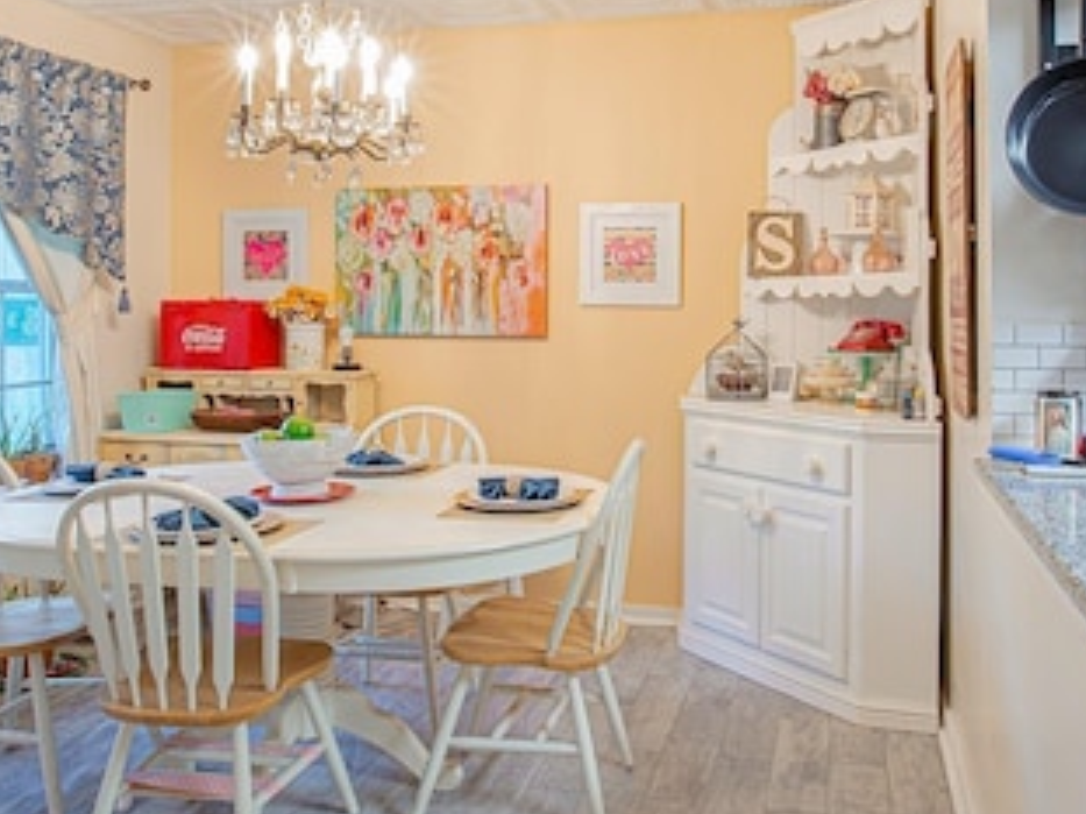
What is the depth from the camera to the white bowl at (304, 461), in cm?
276.2
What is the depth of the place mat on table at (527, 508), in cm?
264.1
